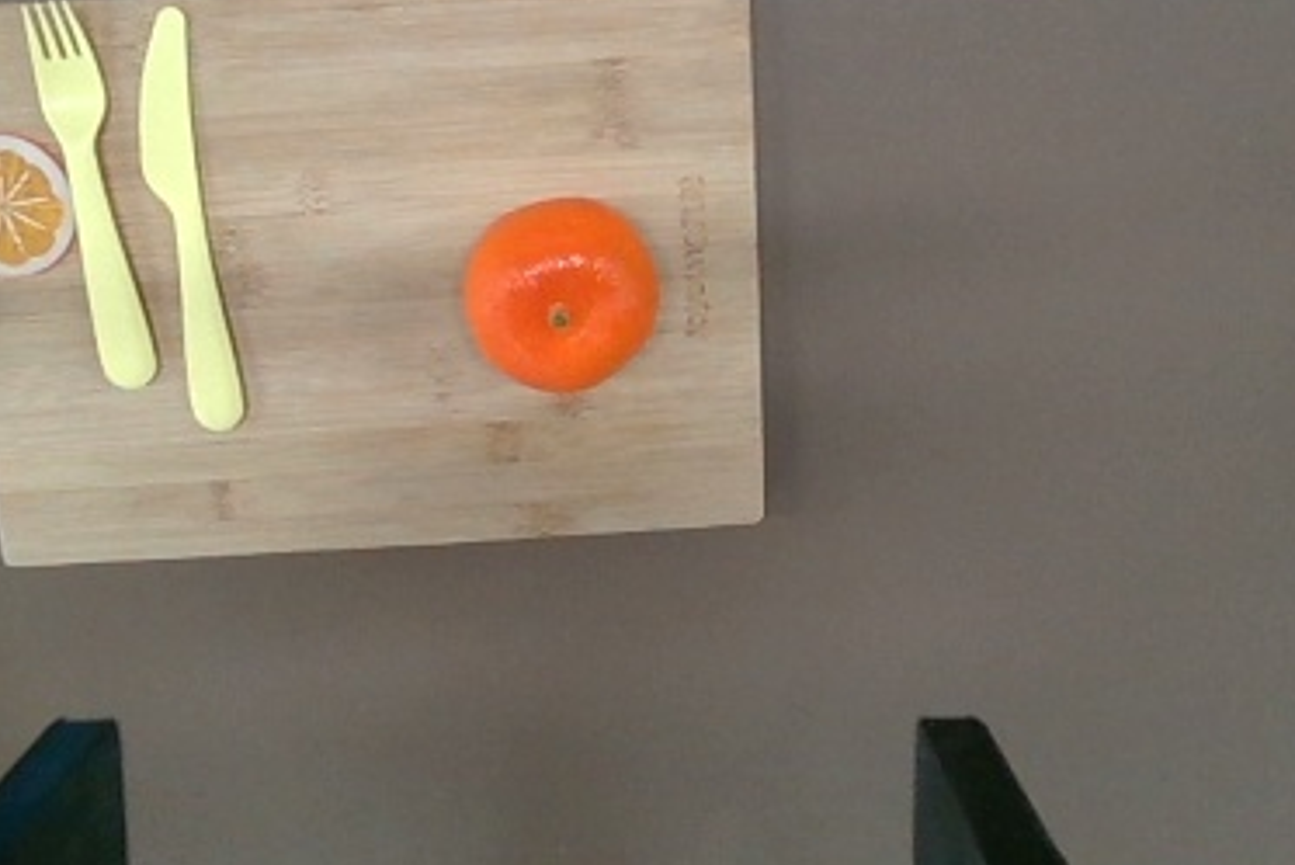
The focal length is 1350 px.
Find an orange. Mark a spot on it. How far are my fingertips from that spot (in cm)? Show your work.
Where the fingertips would meet: pixel (523, 750), depth ≈ 16.4 cm
Orange: pixel (564, 276), depth ≈ 49.8 cm
Forward = object depth - fingertip depth = 49.8 - 16.4 = 33.4 cm
Right of the fingertips ≈ -0.6 cm
Down from the fingertips ≈ -4.9 cm
Total distance = √(forward² + right² + down²) = √(33.4² + (-0.6)² + (-4.9)²) = 33.8 cm
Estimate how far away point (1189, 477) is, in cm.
59.9
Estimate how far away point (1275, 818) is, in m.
0.639
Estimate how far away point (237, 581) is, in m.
0.593
